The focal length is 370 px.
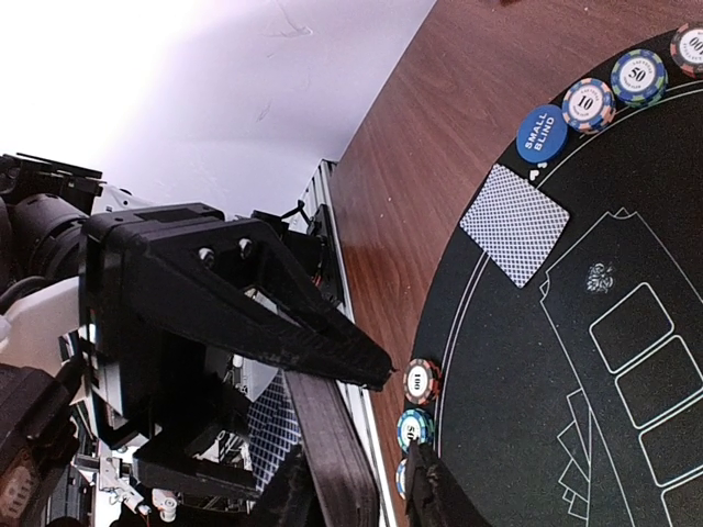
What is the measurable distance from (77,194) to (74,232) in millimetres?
313

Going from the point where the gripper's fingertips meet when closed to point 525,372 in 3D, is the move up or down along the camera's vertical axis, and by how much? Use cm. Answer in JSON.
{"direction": "down", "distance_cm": 2.0}

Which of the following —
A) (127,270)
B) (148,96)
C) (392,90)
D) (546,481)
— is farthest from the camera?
(148,96)

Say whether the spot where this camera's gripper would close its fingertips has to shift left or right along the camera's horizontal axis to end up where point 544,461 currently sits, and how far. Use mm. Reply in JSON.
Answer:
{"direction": "right", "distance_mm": 115}

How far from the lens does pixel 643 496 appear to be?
127 mm

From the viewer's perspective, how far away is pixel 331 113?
621mm

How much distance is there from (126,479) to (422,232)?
0.886m

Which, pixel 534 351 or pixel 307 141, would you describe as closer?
pixel 534 351

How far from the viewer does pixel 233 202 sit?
0.734 meters

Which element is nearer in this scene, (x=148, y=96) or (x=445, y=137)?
(x=445, y=137)

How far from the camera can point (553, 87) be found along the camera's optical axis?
0.244m

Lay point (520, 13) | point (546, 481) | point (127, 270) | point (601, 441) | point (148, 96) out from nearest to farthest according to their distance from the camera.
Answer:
point (127, 270), point (601, 441), point (546, 481), point (520, 13), point (148, 96)

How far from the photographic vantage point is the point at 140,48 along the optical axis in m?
0.464

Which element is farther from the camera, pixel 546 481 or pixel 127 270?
pixel 546 481

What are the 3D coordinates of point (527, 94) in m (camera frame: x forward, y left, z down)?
(0.268, -0.143, -0.138)

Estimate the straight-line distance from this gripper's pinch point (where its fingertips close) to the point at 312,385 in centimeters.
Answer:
2.5

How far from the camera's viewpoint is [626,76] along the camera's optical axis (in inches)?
6.84

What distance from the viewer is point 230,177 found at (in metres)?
0.688

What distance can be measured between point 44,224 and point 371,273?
0.348 meters

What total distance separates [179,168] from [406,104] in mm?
454

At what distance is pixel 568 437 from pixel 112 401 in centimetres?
23.2

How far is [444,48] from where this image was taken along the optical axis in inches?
15.47

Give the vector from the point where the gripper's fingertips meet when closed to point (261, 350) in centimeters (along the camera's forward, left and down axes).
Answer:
(0.4, 2.7, -3.0)

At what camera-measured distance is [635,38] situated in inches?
6.95

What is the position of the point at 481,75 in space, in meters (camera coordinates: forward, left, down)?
(0.325, -0.124, -0.184)

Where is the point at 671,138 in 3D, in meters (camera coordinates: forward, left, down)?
(0.154, -0.182, -0.070)

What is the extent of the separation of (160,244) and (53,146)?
0.741 m
